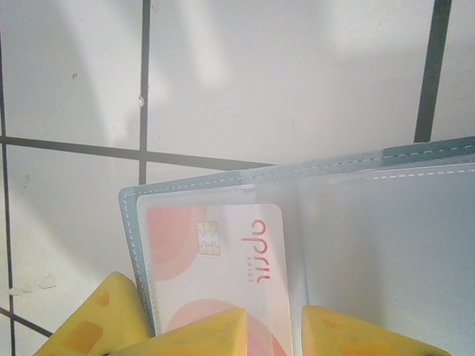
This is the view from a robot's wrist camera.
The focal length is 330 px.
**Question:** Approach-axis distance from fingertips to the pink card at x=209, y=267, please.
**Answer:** 0.024 m.

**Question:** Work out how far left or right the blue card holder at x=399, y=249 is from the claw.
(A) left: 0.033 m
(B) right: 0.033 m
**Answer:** B

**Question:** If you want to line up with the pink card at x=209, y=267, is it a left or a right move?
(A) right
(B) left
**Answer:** B

